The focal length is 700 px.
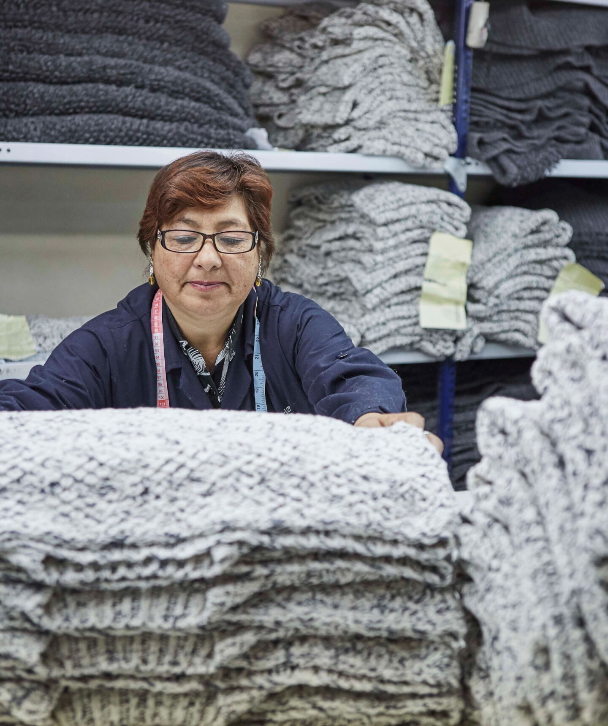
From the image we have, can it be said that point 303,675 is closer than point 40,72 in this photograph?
Yes

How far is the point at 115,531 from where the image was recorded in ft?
1.25

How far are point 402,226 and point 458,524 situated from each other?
3.85 ft

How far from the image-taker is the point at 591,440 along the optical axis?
0.33m

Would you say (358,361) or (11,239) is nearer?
(358,361)

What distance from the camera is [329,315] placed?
108 centimetres

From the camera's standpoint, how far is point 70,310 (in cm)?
173

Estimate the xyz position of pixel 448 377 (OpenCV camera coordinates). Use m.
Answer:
(0.34, 0.04, 1.66)

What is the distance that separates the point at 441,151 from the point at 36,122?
0.80 m

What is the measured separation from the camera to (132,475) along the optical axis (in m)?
0.39

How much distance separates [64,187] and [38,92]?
44 cm

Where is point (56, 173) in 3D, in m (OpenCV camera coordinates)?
(-0.58, -0.44, 1.65)

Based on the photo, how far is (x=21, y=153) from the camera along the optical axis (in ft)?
3.96

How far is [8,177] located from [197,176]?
0.87 metres

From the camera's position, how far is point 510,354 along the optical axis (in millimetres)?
1680

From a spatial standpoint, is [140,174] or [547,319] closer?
[547,319]

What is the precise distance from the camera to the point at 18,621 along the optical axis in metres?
0.38

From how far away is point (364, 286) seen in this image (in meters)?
1.50

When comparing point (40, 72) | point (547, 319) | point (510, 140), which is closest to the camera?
point (547, 319)

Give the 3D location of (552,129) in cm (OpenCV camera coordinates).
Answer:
(56, -53, 158)

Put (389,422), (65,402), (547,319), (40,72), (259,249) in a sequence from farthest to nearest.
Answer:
(40,72) > (259,249) > (65,402) > (389,422) > (547,319)

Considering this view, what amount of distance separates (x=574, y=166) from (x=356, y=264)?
0.55 meters

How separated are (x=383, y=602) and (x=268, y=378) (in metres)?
0.68
